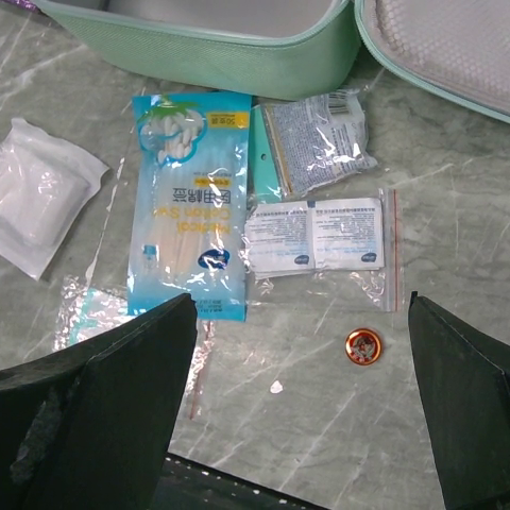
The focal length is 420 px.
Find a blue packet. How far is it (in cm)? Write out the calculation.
Pixel: (193, 135)
Opposite edges: (136, 204), (245, 206)
Span in pixels = sqrt((245 - 136)^2 + (206 - 204)^2) = 109 px
Real span ≈ 8.4 cm
Depth = focal length * real span / span in pixels = 420 * 8.4 / 109 = 32.4 cm
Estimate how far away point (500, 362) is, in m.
0.09
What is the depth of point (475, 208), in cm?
30.0
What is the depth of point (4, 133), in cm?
36.0
